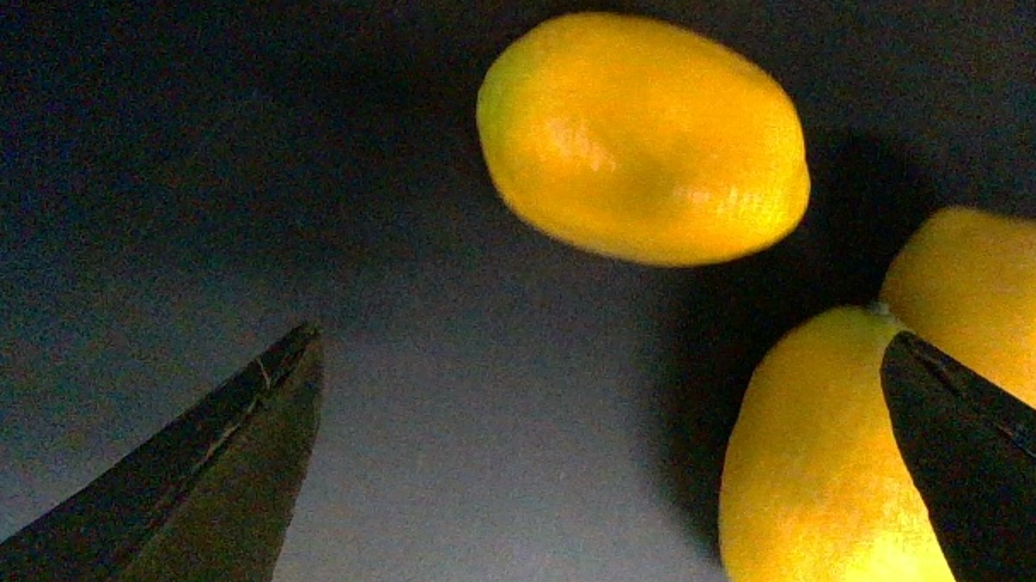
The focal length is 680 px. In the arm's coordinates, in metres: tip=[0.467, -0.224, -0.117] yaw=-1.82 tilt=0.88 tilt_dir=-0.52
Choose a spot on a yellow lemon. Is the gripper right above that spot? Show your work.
Yellow lemon: at (644, 137)
Going straight down, the gripper lands at: (479, 375)
Error right in the image ≈ 0.019 m
Error up in the image ≈ 0.046 m
Image right, in the arm's axes = (cos(yaw), sin(yaw)) = (cos(-1.82), sin(-1.82)) = (-0.247, -0.969)
Image up, in the arm's axes = (-sin(yaw), cos(yaw)) = (0.969, -0.247)
Move = error right × image right + error up × image up = 0.019 × (-0.247, -0.969) + 0.046 × (0.969, -0.247) = (0.040, -0.030) m
Goal = tip + move = (0.467, -0.224) + (0.040, -0.030) = (0.507, -0.254) m
Length of the move = √(0.040² + (-0.030)²) = 0.050 m
Lined up (within 0.02 m)? 0.050 ≥ 0.02, so no
